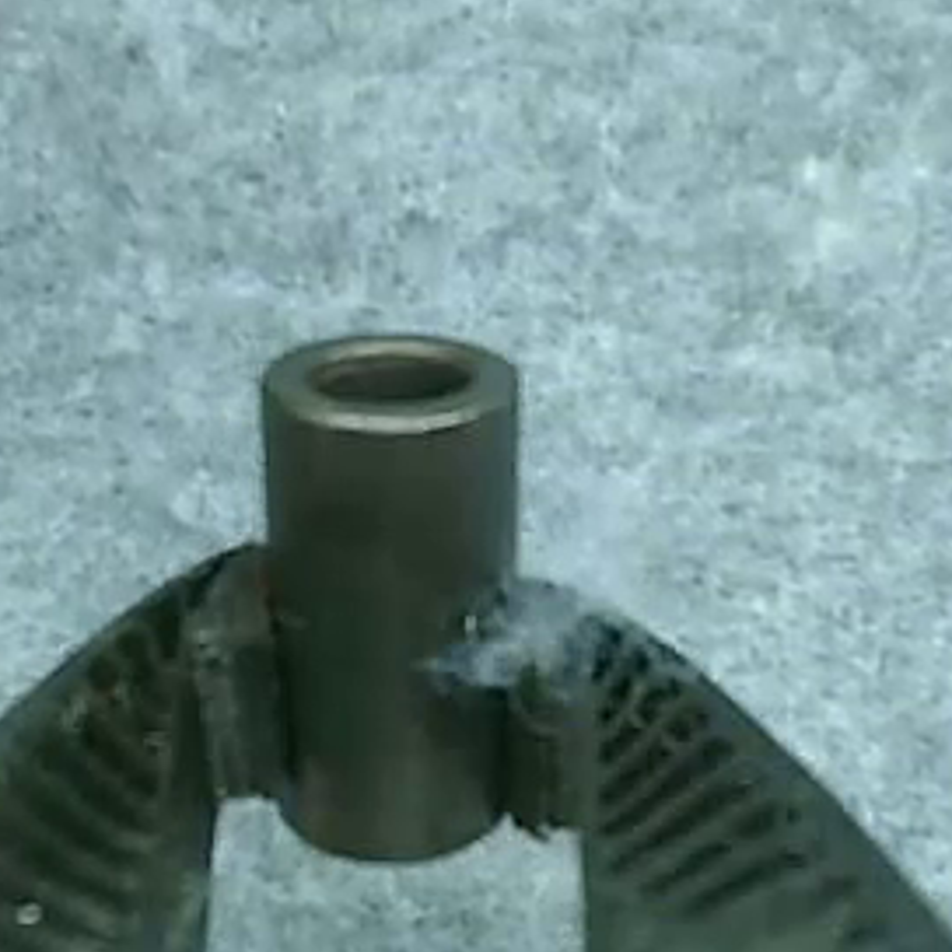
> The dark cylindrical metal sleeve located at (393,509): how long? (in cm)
3.8
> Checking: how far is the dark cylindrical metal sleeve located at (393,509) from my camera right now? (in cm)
10.6
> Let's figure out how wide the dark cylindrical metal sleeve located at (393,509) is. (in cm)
1.6
